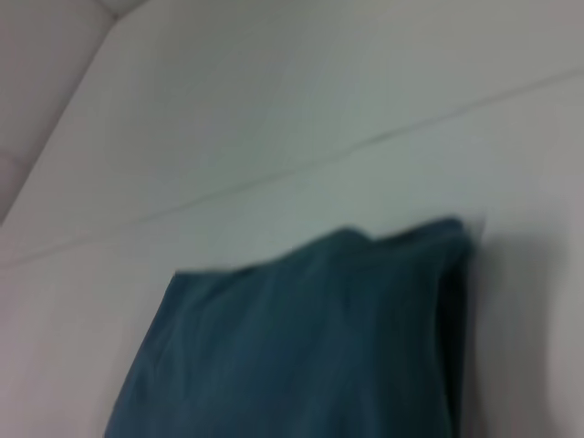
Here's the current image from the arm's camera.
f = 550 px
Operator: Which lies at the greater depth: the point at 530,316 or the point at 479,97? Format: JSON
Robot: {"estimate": "point at 479,97"}
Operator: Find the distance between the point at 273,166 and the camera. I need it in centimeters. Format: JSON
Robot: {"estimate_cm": 47.7}
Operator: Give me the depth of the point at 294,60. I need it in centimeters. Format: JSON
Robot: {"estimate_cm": 56.1}
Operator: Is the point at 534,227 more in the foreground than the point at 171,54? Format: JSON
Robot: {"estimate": true}
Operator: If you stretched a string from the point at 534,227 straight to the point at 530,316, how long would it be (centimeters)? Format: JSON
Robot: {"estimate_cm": 5.0}
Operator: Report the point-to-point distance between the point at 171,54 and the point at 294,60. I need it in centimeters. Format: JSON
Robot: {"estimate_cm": 32.1}
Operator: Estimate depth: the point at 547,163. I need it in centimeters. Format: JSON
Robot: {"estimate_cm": 30.6}
